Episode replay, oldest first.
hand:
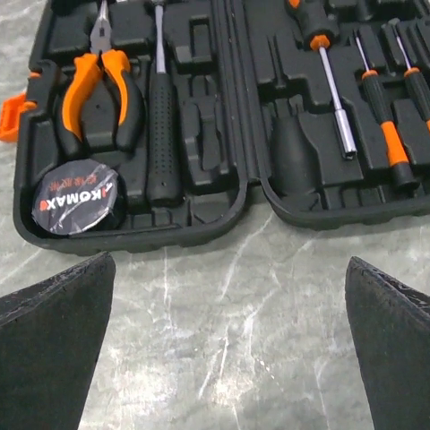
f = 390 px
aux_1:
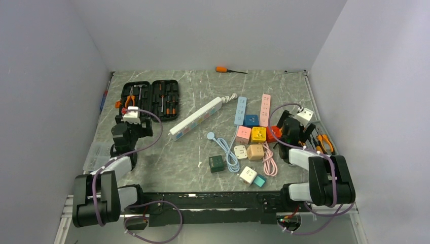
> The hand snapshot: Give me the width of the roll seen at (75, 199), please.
~5.5 cm.
